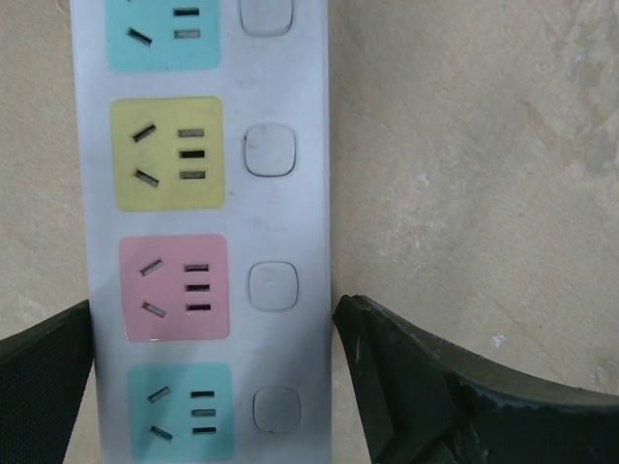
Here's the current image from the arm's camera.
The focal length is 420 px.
Input: Would a gripper entering from the left border of the photo reach the long white power strip sooner than one entering from the right border?
Output: yes
Input: If you swept your eyes up from the bottom edge of the picture, which of the socket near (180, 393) or the long white power strip would you come to first?
Output: the socket
